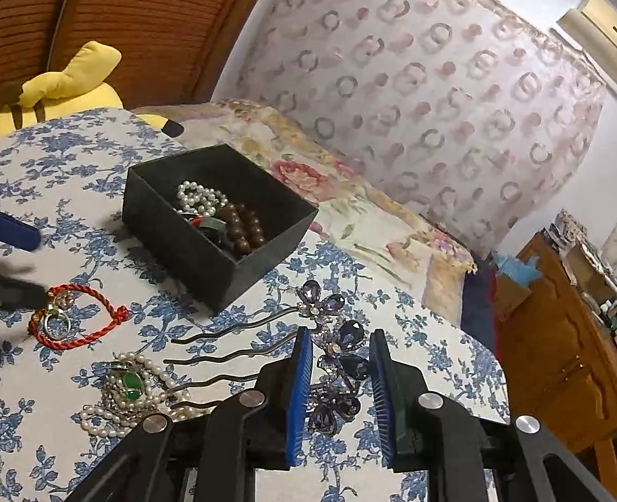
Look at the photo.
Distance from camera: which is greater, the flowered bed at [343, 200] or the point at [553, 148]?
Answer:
The point at [553, 148].
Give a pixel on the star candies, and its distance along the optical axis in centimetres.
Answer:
Star candies not found.
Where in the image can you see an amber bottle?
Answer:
Amber bottle not visible.
